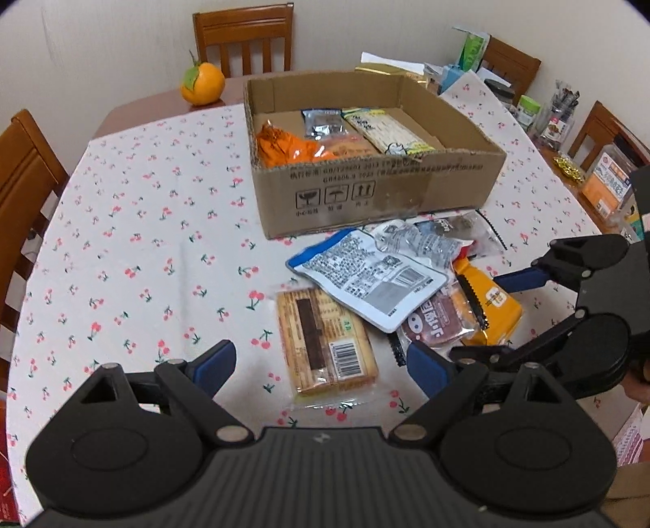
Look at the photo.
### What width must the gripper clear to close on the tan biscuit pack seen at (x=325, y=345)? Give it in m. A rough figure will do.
0.06 metres

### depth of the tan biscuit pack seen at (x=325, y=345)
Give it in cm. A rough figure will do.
19 centimetres

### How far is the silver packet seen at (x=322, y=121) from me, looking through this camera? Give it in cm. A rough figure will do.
35 centimetres

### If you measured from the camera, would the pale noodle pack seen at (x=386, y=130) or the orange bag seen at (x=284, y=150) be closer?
the orange bag

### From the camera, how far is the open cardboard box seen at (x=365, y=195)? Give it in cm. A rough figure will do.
25 centimetres

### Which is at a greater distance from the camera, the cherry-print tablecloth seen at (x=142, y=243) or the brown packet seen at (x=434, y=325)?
the cherry-print tablecloth

